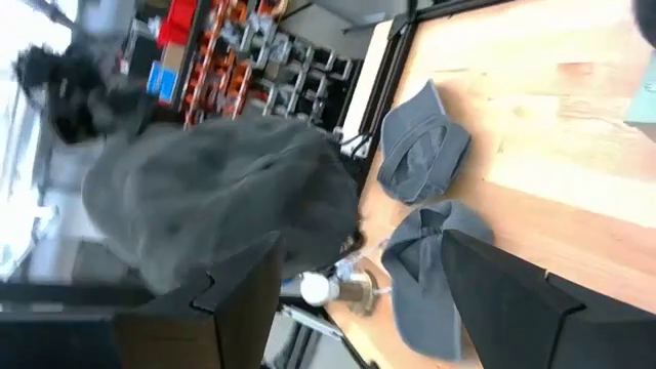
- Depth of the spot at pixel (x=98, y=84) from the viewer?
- around 37.7 centimeters
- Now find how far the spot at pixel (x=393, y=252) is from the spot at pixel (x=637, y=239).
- around 35.5 centimeters
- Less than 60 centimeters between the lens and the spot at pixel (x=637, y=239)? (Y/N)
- Y
